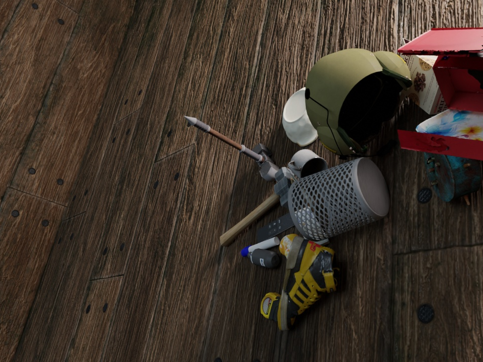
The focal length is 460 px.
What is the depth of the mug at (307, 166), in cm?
122.1
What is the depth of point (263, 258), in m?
1.222
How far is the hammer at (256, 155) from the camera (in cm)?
131.4
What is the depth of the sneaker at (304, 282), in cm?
106.3
